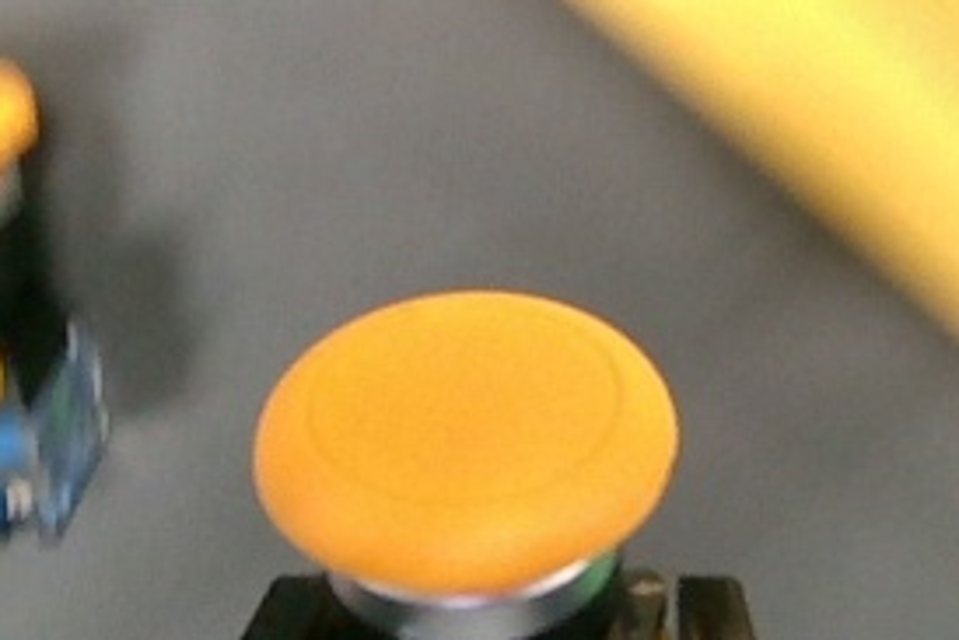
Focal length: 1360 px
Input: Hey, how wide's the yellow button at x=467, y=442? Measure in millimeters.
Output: 41 mm.
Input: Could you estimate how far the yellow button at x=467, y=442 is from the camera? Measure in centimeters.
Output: 13.1 cm.
